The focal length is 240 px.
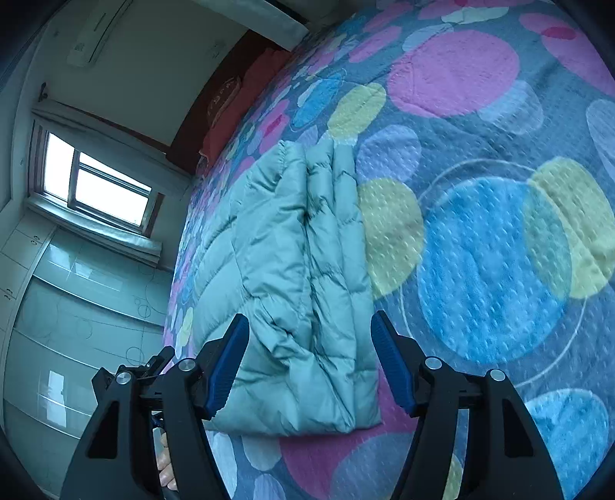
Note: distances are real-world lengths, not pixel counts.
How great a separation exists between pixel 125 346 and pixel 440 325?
8.198ft

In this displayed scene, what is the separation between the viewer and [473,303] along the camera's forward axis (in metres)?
0.111

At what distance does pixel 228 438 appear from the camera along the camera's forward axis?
229mm

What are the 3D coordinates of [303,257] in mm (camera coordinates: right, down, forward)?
(-6, -1, 160)

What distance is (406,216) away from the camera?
164mm

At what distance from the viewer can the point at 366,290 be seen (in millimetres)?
159

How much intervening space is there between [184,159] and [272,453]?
2.079 metres

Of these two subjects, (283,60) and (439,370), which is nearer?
(439,370)

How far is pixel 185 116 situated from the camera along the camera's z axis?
4.806ft

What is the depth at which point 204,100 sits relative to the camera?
135.8cm

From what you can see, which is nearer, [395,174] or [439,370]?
[439,370]

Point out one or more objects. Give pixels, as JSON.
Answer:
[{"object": "window", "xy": [96, 189]}]

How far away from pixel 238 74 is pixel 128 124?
104.1 cm

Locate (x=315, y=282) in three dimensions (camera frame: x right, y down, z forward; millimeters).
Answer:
(3, 15, 156)

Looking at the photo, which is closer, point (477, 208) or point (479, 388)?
point (479, 388)

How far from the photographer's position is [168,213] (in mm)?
2036

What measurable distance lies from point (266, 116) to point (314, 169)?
1.831 feet

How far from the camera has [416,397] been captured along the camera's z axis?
6.2 cm
